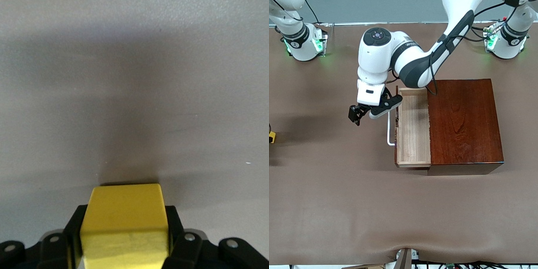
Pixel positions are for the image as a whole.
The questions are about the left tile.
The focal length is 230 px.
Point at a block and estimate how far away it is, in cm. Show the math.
Pixel: (124, 226)
Opposite edges: (80, 228), (168, 228)
Apparent span = 168 - 80 = 88 px
Actual span ≈ 4.8 cm
Distance = focal length · actual span / apparent span = 230 · 4.8 / 88 = 12.5 cm
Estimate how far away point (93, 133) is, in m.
0.153
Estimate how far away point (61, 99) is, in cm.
14.4
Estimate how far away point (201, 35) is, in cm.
12.6
